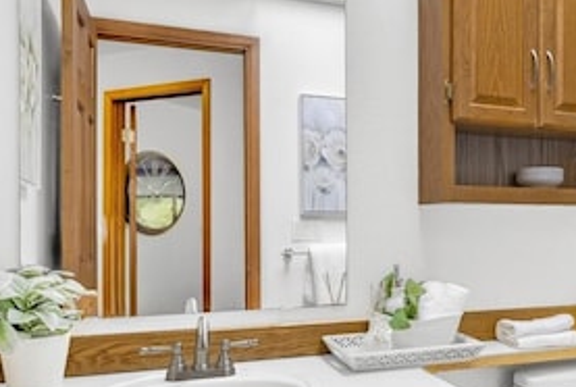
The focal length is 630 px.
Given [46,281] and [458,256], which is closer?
[46,281]

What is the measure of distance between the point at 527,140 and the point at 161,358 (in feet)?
4.07

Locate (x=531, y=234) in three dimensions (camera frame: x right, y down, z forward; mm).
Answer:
(780, 129, 1901)

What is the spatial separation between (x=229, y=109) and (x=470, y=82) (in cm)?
65

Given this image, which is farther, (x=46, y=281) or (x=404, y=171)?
(x=404, y=171)

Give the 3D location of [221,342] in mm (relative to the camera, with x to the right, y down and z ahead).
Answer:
(-157, 378, 1633)

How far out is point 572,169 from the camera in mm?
1907

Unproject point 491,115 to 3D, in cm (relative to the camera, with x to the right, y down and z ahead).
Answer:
(56, -22, 167)

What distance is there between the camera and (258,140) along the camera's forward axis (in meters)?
1.76

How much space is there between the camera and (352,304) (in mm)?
1774

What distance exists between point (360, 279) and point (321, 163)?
1.15 feet

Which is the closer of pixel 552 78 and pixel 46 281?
pixel 46 281

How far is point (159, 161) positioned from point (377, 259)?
64 centimetres

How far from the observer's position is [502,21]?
168 centimetres

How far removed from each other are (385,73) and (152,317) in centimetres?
92

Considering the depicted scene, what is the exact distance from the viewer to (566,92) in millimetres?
1718

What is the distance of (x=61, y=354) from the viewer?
145 cm

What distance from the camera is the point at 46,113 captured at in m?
1.68

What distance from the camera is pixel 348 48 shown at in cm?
180

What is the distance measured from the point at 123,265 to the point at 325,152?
593 millimetres

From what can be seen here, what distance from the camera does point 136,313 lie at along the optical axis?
168cm
